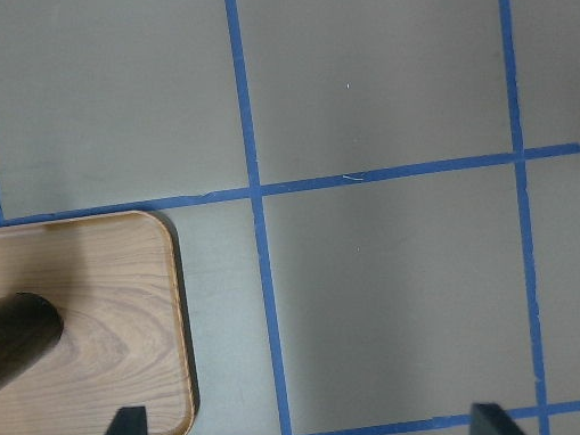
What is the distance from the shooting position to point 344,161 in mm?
491

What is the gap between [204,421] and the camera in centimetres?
49.8

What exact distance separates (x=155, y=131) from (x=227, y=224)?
10.9cm

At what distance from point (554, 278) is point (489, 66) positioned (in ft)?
0.669

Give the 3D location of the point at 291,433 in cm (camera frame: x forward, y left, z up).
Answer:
(50.0, -0.1, -20.6)

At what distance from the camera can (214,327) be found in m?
0.494

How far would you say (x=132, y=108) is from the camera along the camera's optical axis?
0.484 m

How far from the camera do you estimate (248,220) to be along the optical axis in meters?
0.491

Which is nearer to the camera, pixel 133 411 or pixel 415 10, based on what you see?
pixel 133 411

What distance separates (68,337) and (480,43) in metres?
0.468

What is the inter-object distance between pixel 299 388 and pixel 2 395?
284mm

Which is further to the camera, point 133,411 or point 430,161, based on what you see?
point 430,161

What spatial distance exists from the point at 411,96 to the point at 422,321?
0.209m

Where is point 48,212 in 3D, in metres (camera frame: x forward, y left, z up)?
(0.485, 0.226, 0.005)

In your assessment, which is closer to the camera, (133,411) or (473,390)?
(133,411)

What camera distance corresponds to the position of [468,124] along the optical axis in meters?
0.492

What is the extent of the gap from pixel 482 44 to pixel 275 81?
7.47 inches

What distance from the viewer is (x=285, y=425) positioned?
1.640ft

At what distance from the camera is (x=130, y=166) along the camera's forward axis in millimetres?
486

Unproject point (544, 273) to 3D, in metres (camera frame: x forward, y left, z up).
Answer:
(0.500, -0.235, -0.052)

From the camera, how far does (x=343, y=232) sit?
1.620 feet
